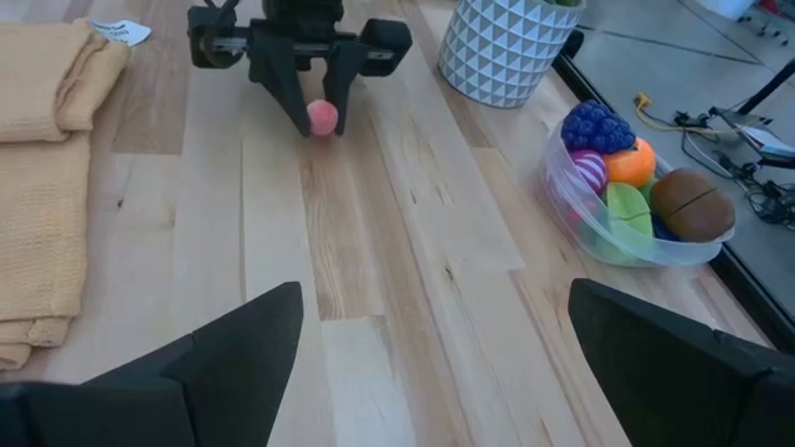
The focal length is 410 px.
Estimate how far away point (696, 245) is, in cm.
33.6
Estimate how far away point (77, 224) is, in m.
0.238
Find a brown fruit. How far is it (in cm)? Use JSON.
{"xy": [693, 210], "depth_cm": 33.8}
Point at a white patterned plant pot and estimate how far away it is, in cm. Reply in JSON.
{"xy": [506, 35], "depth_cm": 41.8}
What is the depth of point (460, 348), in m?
0.271
